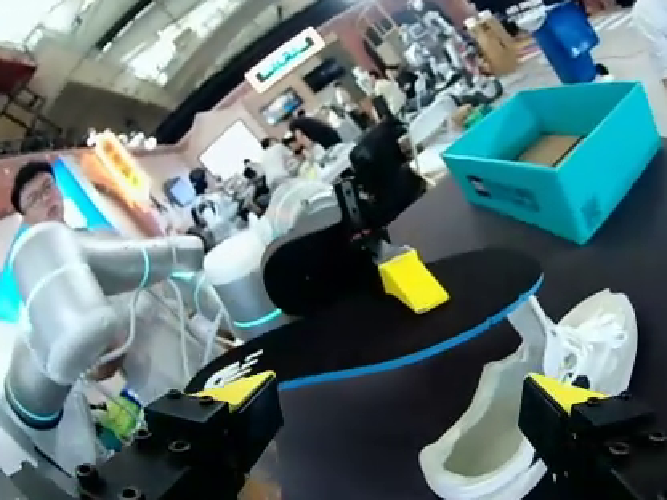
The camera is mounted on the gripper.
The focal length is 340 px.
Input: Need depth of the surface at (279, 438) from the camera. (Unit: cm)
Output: 59.0
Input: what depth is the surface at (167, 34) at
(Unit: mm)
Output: 5178
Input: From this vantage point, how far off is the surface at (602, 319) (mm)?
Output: 243
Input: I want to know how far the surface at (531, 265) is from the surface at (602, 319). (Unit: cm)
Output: 15.5
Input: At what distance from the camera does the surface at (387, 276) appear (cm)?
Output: 20.1
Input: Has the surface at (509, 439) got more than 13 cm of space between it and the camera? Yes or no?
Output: Yes.
